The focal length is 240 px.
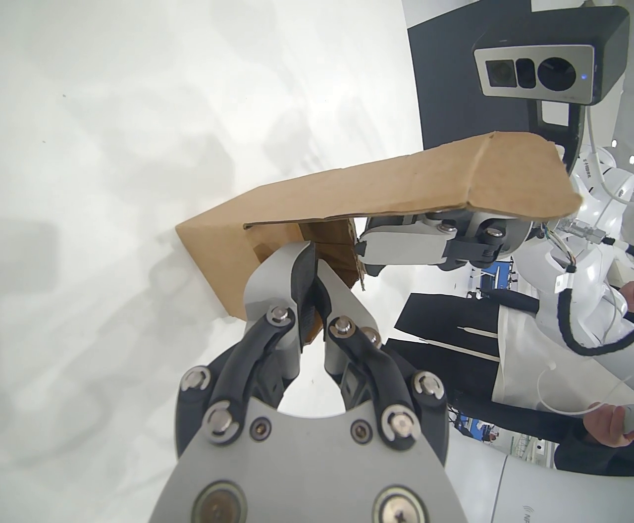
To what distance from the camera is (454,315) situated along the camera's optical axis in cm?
75.5

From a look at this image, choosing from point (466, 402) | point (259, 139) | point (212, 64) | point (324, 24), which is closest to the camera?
point (212, 64)

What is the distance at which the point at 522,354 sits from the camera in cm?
60.9

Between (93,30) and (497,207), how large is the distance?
0.20 m

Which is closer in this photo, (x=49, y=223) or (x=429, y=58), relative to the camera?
(x=49, y=223)

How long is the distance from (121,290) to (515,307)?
0.92m

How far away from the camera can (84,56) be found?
0.348ft

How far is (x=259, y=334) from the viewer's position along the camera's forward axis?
0.08 meters

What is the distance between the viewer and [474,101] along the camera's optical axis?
805 millimetres

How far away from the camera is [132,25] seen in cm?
12.0

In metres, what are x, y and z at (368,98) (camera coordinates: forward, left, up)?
(0.320, -0.081, 0.230)

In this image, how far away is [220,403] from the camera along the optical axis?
0.06 meters

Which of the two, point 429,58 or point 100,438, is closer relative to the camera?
point 100,438

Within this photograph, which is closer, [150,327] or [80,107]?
[80,107]

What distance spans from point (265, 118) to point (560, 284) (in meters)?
0.25

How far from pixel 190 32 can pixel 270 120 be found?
78 mm

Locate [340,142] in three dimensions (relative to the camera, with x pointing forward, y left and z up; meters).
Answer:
(0.279, -0.036, 0.146)

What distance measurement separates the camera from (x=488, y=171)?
7.5 cm

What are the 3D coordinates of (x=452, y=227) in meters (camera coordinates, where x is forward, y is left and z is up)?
(0.127, -0.078, 0.021)

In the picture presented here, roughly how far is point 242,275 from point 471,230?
0.14 metres

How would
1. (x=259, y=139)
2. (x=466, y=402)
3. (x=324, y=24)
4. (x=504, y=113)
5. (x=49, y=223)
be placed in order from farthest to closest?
(x=504, y=113), (x=466, y=402), (x=324, y=24), (x=259, y=139), (x=49, y=223)

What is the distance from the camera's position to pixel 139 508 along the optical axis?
0.457ft

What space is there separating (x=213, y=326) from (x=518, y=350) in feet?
2.64
